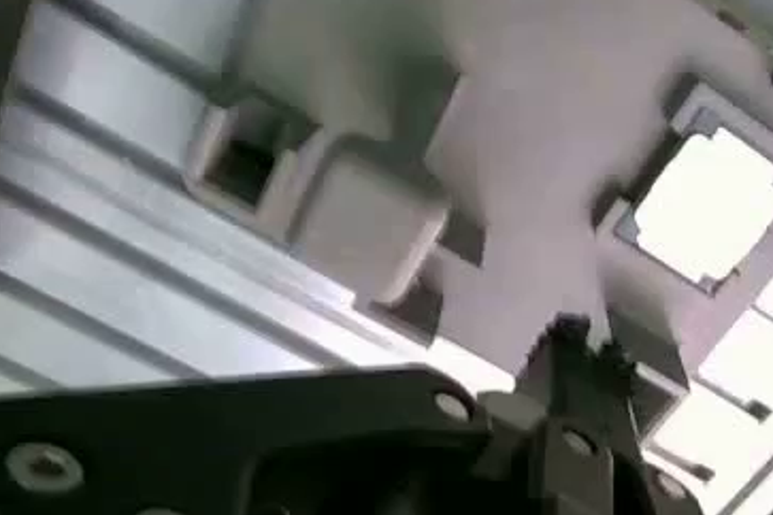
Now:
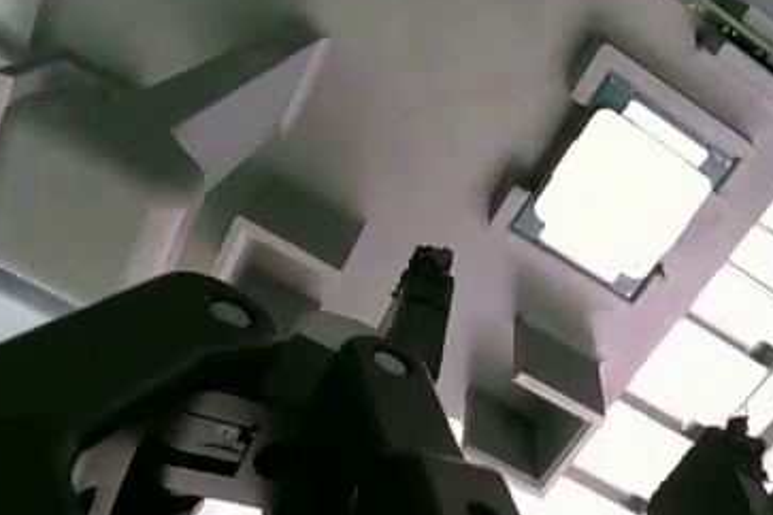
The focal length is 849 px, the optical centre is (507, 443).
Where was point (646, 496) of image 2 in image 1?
[709, 467]
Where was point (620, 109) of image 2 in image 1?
[710, 135]
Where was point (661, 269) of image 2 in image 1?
[737, 269]
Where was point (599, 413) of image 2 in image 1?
[684, 387]
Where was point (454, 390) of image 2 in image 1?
hidden
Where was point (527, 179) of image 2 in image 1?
[628, 192]
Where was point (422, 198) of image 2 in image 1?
[537, 208]
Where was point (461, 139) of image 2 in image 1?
[573, 159]
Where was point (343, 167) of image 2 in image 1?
[473, 181]
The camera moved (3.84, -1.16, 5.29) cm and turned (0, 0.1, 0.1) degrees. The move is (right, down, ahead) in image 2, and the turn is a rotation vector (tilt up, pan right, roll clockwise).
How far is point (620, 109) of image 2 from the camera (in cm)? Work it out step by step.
Match in image 1: (710, 135)
Lens distortion: small
With the camera's turn undone = (710, 135) rotated by (0, -0.1, -0.1) degrees = (708, 135)
Parallax in x = 708 - 620 = 88 px
Pixels from centre = 708 - 507 = 201 px
Depth = (focal length * move right - pixels from centre * move ahead) / parallax = (849 * 3.84 - 201 * 5.29) / 88 = (3260.16 - 1063.29) / 88 = 2196.87 / 88 = 25.0 cm
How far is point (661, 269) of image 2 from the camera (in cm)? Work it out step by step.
Match in image 1: (737, 269)
Lens distortion: small
With the camera's turn undone = (737, 269) rotated by (0, -0.1, -0.1) degrees = (735, 269)
Parallax in x = 735 - 661 = 74 px
Pixels from centre = 735 - 507 = 228 px
Depth = (focal length * move right - pixels from centre * move ahead) / parallax = (849 * 3.84 - 228 * 5.29) / 74 = (3260.16 - 1206.12) / 74 = 2054.04 / 74 = 27.8 cm
